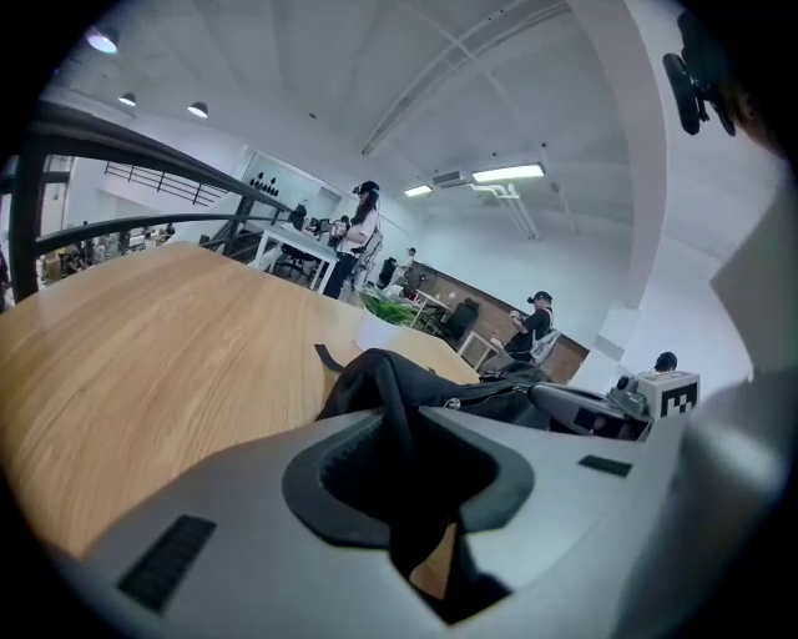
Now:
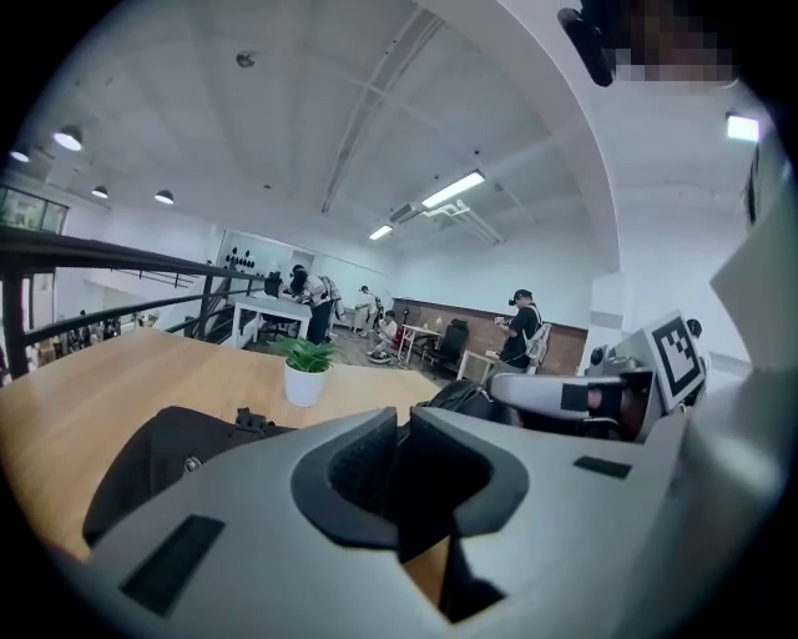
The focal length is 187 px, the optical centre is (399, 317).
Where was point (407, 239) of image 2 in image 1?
[441, 204]
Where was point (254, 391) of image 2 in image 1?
[323, 330]
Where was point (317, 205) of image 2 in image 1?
[359, 145]
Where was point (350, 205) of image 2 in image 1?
[394, 155]
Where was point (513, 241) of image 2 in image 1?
[548, 242]
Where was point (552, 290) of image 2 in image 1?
[570, 303]
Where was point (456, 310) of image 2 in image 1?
[472, 290]
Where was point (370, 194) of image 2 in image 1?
[419, 149]
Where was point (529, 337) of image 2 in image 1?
[537, 338]
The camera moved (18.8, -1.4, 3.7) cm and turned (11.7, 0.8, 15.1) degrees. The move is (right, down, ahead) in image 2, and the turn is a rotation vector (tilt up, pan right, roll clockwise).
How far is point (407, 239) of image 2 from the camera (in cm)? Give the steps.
Same point in image 1: (441, 204)
Lens distortion: too large to triangulate
Estimated depth ≈ 527.2 cm
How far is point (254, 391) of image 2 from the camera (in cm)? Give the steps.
Same point in image 1: (323, 330)
Lens distortion: too large to triangulate
Estimated depth ≈ 37.5 cm
